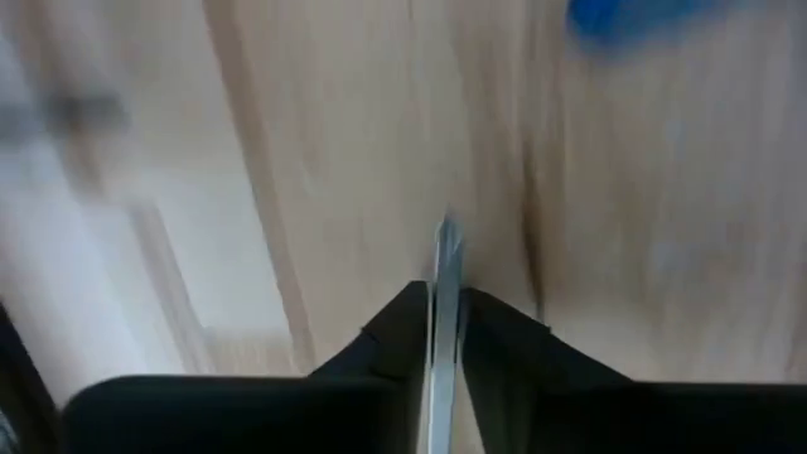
Depth estimate for the thin metal shaft at pixel <444, 314>, please. Round it.
Answer:
It's 11 centimeters away.
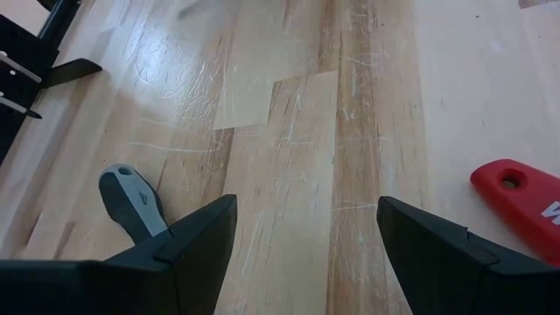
Depth estimate for the grey handle at pixel <129, 200>, please. Round it.
Answer:
It's 17 centimeters away.
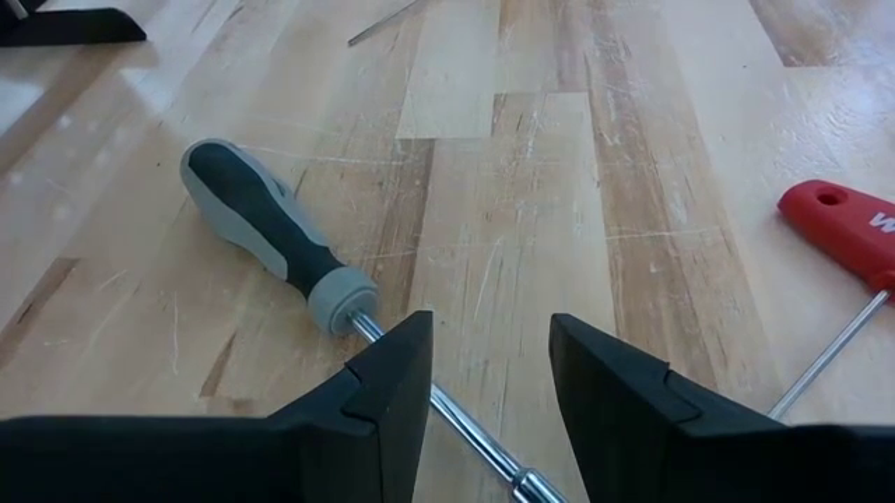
Depth estimate for the grey-and-black screwdriver at pixel <267, 231>, please. Round it.
Answer:
It's 15 centimeters away.
